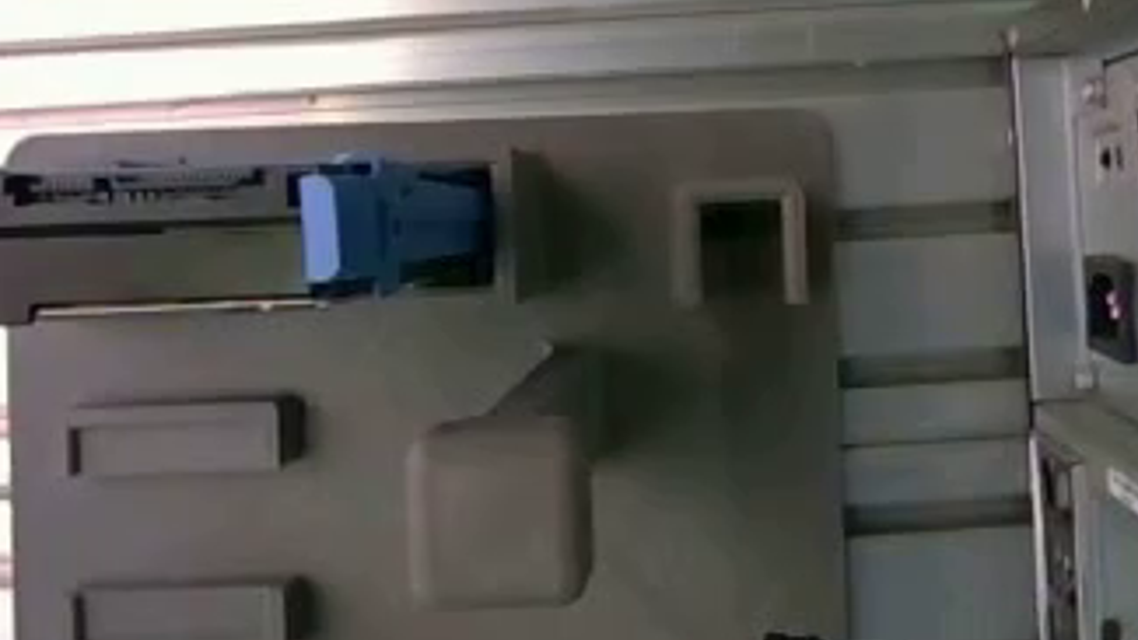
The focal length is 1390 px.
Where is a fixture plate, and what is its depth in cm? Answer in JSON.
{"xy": [432, 522], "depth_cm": 22.6}
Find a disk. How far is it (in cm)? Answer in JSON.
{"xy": [82, 236], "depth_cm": 21.7}
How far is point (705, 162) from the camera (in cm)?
36.8
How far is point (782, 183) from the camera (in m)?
0.329
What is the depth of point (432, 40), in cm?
37.3
